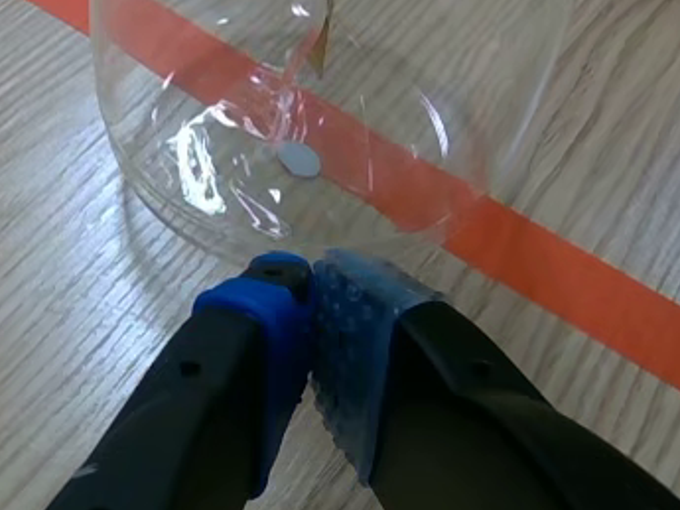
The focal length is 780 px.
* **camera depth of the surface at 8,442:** 14.8 centimeters
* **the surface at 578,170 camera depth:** 20.2 centimeters
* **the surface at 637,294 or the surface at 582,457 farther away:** the surface at 637,294
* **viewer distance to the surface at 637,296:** 18.4 centimeters
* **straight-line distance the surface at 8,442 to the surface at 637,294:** 14.1 centimeters
